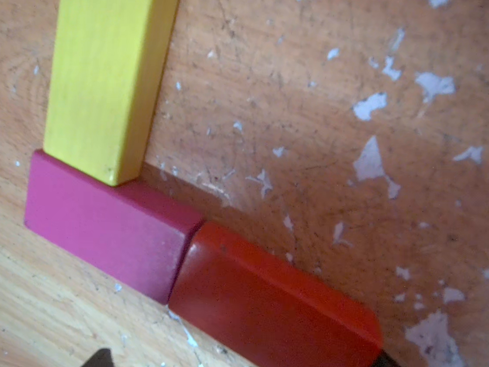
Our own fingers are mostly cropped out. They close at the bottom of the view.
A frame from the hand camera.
For alignment with the red block at <309, 334>, the direction of travel is right.
The separation between the fingertips and the pink block at <126, 228> measures 2.2 in.
The camera sees the red block at <309, 334> at a depth of 3.3 in.
In image space, the end effector points at the red block at <309, 334> after moving up.
